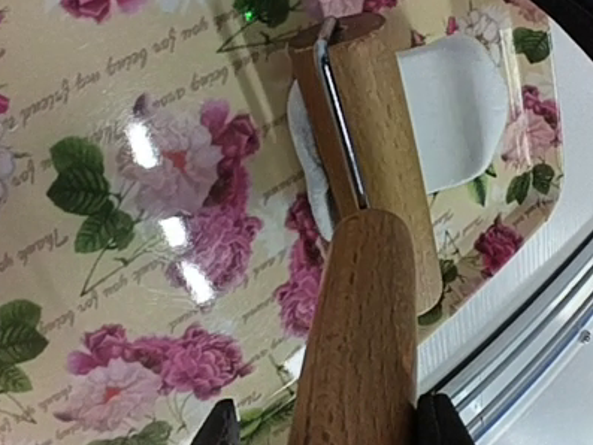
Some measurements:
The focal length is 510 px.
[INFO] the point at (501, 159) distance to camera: 23 cm
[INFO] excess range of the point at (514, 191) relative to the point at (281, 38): 10 cm
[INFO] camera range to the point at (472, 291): 24 cm
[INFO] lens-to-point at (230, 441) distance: 9 cm
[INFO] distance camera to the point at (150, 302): 16 cm
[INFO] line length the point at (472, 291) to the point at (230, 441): 18 cm
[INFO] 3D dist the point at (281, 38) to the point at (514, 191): 16 cm
